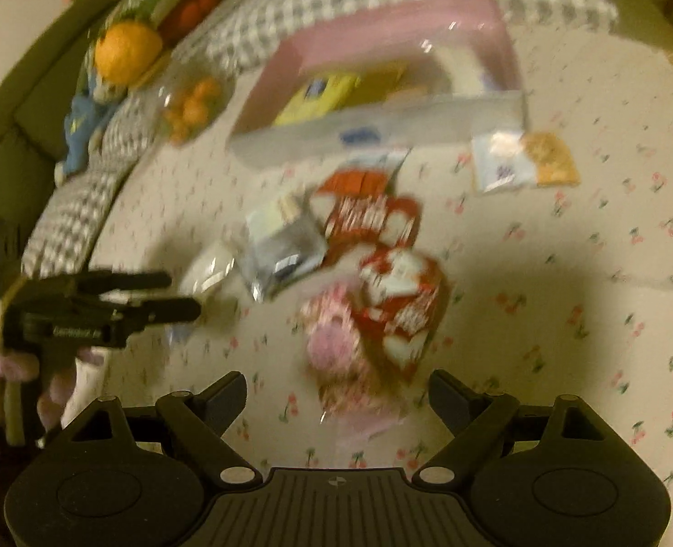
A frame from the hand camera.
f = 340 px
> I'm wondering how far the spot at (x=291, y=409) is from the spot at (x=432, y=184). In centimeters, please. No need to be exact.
roughly 18 cm
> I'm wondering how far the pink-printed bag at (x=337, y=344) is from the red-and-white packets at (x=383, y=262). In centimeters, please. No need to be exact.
roughly 5 cm
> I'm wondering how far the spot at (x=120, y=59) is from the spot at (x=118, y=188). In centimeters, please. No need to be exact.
roughly 22 cm
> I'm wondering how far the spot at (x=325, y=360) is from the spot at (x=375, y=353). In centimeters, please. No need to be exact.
roughly 3 cm
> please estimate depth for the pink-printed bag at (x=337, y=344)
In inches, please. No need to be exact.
roughly 7 in
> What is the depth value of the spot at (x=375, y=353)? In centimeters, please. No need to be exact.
roughly 19 cm
